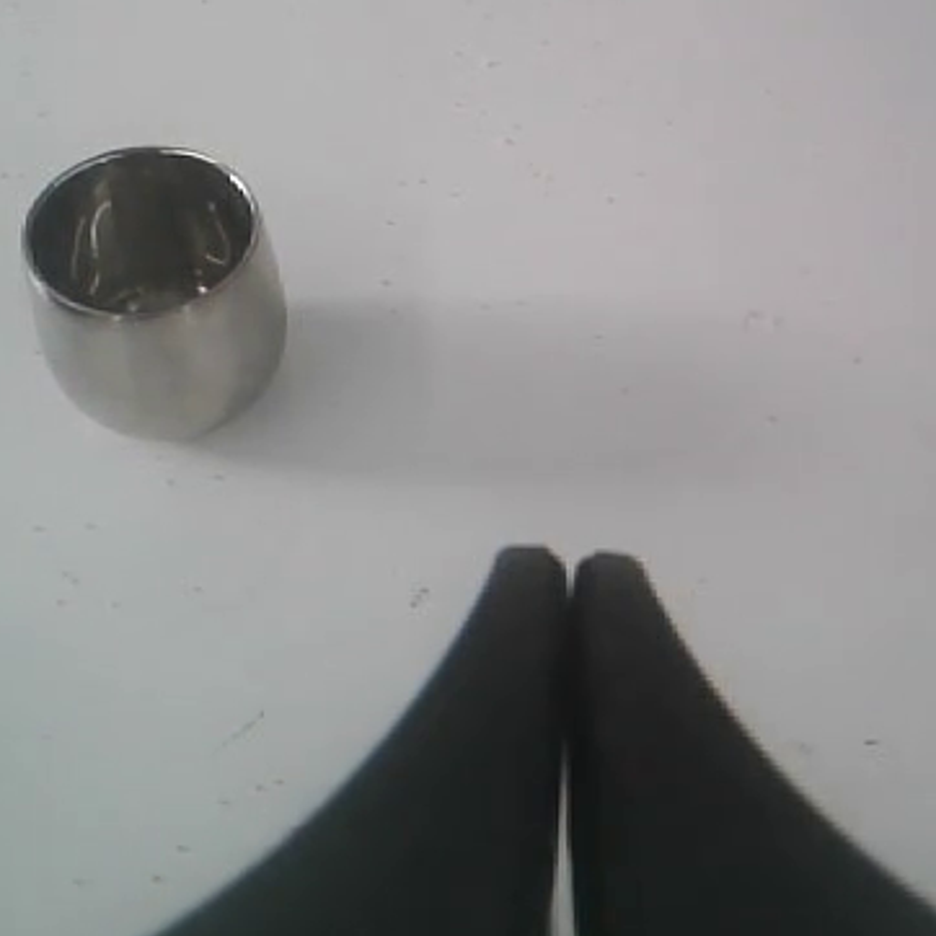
Can I get the width of the small steel cup at 146,246 in cm? Answer in a sentence.
=> It's about 7.1cm across.
